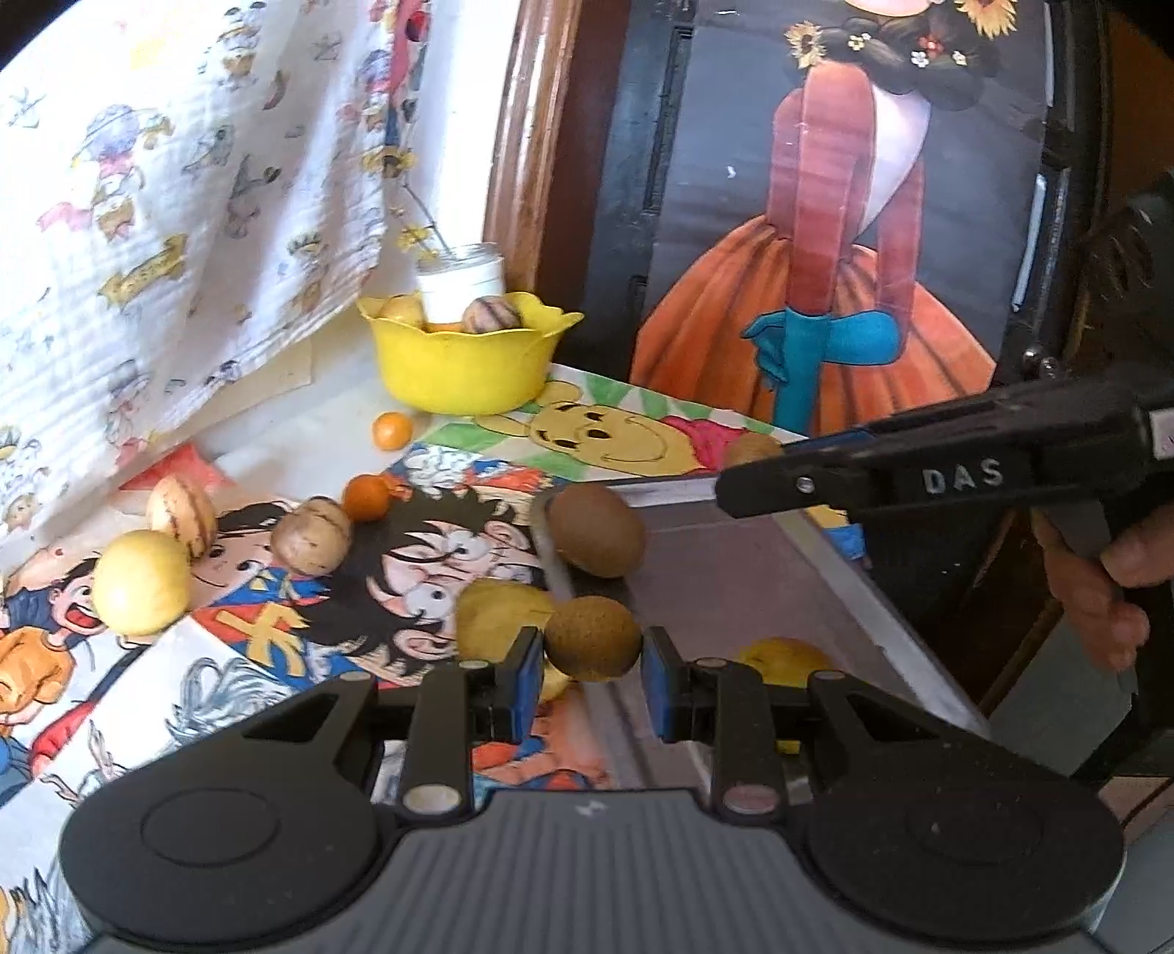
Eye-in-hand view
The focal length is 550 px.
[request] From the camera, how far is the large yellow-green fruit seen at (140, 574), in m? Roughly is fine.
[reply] 0.20
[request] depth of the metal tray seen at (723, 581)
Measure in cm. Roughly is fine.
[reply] 34
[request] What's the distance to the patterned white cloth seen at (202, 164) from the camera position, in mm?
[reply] 223
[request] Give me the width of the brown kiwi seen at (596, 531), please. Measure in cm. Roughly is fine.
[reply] 6
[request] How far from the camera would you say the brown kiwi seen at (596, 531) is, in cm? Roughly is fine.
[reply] 31
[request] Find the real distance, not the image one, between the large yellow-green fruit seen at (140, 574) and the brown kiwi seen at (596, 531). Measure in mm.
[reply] 254
